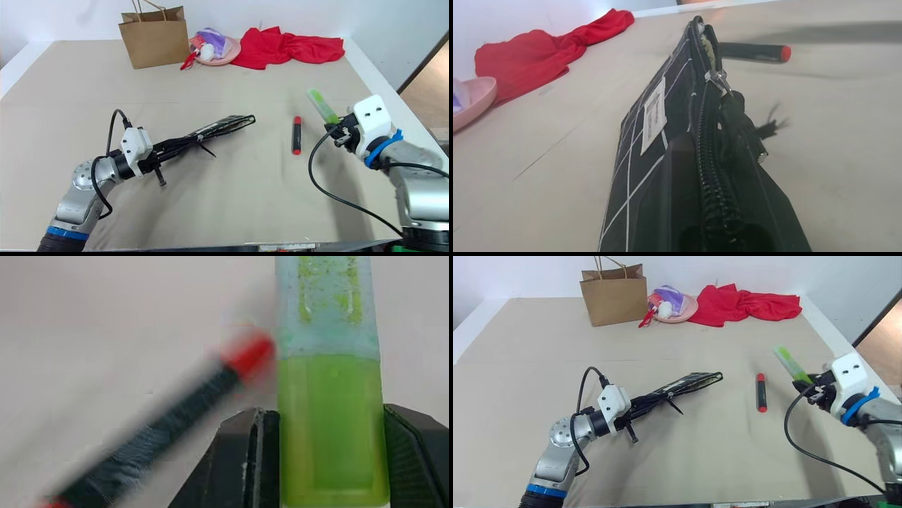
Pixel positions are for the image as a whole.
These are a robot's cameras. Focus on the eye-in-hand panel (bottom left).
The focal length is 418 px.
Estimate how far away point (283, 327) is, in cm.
9.9
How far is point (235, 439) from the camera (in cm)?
7.5
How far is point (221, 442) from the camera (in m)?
0.074
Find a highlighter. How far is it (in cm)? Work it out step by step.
Position in the image: (330, 346)
Edge pixels: (278, 317), (374, 314)
Apparent size = sqrt((374 - 278)^2 + (317 - 314)^2) = 96 px
True size: about 2.3 cm
Depth = focal length * true size / apparent size = 418 * 2.3 / 96 = 10.0 cm
